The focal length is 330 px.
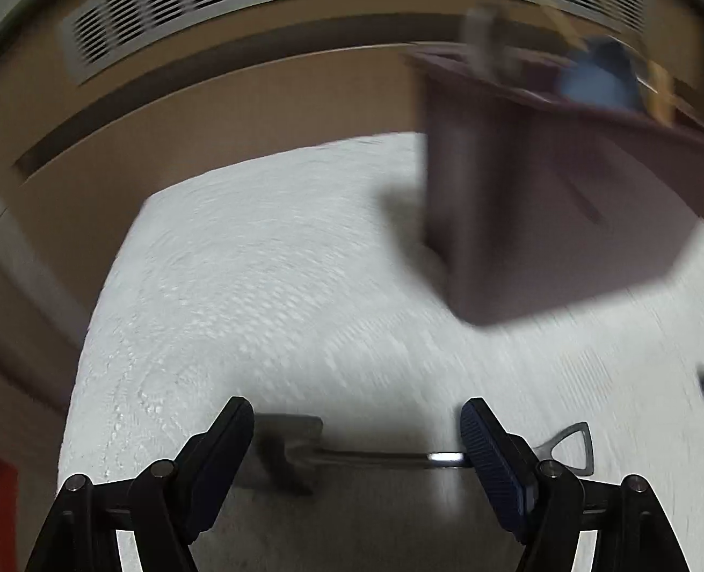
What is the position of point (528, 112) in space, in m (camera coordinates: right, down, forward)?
(0.045, -0.045, 0.067)

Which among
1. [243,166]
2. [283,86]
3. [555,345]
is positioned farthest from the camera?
[243,166]

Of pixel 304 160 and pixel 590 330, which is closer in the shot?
pixel 590 330

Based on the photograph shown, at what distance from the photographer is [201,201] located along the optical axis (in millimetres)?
249

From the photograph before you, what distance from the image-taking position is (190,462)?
0.072 m

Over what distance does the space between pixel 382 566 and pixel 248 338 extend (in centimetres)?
11.7

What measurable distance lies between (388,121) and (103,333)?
0.287 m

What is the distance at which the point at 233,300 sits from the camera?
0.560ft

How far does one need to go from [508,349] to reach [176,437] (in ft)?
0.505

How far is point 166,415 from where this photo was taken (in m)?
0.128

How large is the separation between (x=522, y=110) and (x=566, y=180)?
3.0 cm

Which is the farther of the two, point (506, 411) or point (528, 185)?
point (506, 411)

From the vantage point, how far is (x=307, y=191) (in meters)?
0.234

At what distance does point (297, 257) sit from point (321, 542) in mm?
145

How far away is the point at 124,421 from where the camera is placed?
4.98 inches

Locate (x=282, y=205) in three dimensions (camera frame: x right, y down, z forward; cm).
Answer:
(-4.9, -5.7, 22.5)

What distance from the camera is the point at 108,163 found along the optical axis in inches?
9.98

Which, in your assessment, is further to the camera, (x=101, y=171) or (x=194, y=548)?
(x=101, y=171)

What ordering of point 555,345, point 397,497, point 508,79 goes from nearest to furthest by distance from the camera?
point 508,79 < point 397,497 < point 555,345

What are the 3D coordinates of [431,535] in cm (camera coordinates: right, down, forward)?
(2.8, 8.6, 8.8)

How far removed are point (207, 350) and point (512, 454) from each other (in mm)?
140

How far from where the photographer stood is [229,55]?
0.718 ft

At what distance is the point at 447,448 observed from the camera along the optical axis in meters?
0.109
